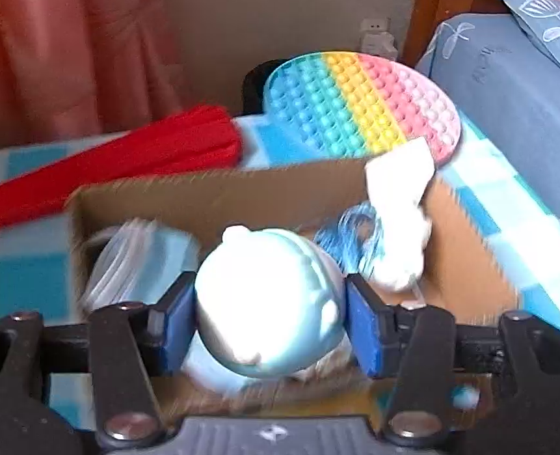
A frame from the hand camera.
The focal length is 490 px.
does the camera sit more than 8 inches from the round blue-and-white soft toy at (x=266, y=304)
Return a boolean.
false
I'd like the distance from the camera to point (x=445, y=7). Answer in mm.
approx. 967 millimetres
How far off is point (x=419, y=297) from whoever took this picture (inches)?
approx. 12.3 inches
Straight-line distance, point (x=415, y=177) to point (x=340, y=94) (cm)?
approx. 19.3 centimetres
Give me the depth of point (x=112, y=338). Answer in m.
approx. 0.091 metres
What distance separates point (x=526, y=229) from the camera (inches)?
approx. 14.9 inches
